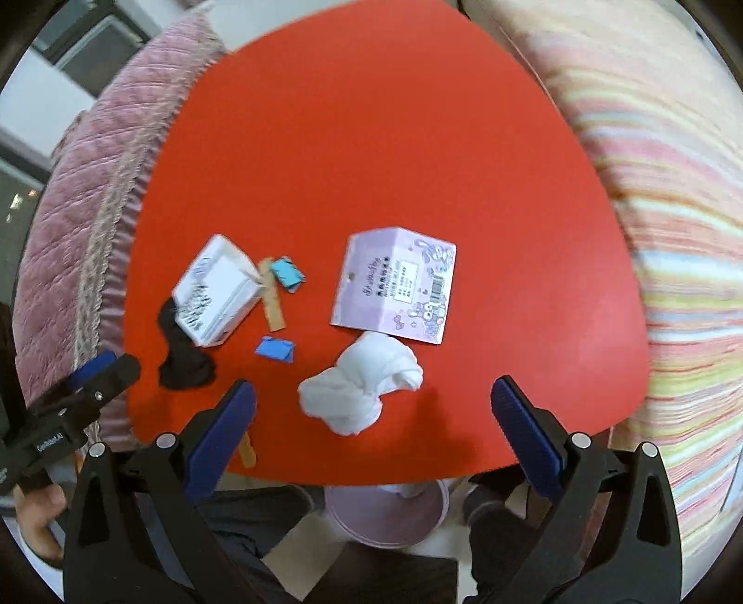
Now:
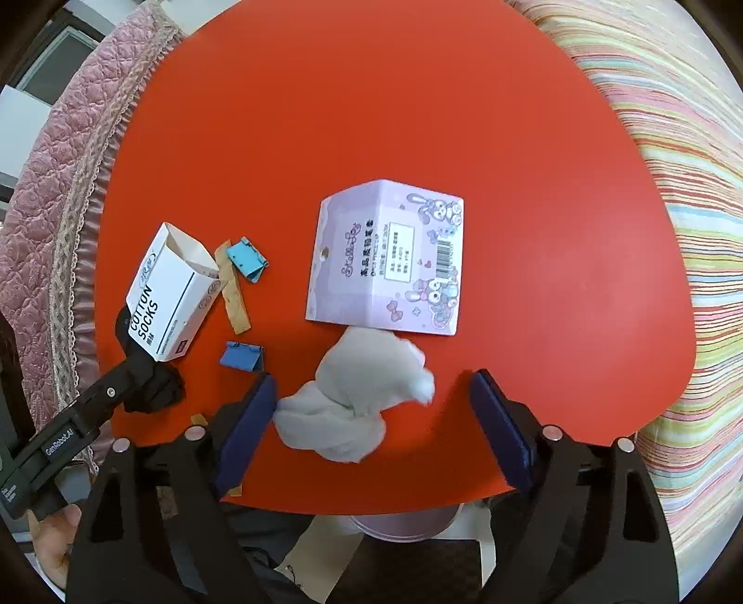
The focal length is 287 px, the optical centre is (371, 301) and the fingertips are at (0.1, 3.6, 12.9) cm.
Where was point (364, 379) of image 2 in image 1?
[373, 369]
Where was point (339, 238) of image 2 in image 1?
[363, 267]
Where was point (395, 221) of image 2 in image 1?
[404, 259]
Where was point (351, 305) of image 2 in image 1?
[367, 315]
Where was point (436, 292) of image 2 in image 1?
[429, 312]
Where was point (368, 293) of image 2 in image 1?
[380, 308]
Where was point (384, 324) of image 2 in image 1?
[390, 331]
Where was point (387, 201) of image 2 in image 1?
[400, 244]
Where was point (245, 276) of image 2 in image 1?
[285, 286]
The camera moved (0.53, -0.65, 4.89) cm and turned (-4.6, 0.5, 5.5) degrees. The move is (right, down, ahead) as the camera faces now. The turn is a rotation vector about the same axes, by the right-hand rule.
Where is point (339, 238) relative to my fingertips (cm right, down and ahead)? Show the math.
Same point in image 1: (363, 267)
Lens distortion: small
Without the rotation = (363, 267) rotated by (4.6, -0.5, -5.5) degrees = (356, 244)
Shift in x = 356 − 339 = 17 px
Pixels from centre = 356 − 371 = -15 px
Depth = (focal length × move right − pixels from centre × move ahead) / shift = (287 × 0.53 − (-15) × 4.89) / 17 = (152.11 − (-73.35)) / 17 = 225.46 / 17 = 13.3 cm
Right of the camera = (x − centre x) × depth / focal length = (339 − 371) × 13.3 / 287 = -1.5 cm
Down from the camera = (y − centre y) × depth / focal length = (238 − 301) × 13.3 / 287 = -2.9 cm
Offset = (right, down, depth) − fingertips = (-1.5, -2.9, 13.3) − (0.1, 3.6, 12.9) = (-1.6, -6.5, 0.4) cm
Is that point where the fingertips would close? no
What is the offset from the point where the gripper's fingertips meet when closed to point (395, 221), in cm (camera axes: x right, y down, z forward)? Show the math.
Same point in image 1: (404, 259)
Lens distortion: too large to triangulate
Depth by eye ≈ 11.5 cm
Right of the camera = (x − centre x) × depth / focal length = (395 − 371) × 11.5 / 287 = 1.0 cm
Down from the camera = (y − centre y) × depth / focal length = (221 − 301) × 11.5 / 287 = -3.2 cm
Offset = (right, down, depth) − fingertips = (1.0, -3.2, 11.5) − (0.1, 3.6, 12.9) = (0.9, -6.8, -1.4) cm
Is that point where the fingertips would close? no
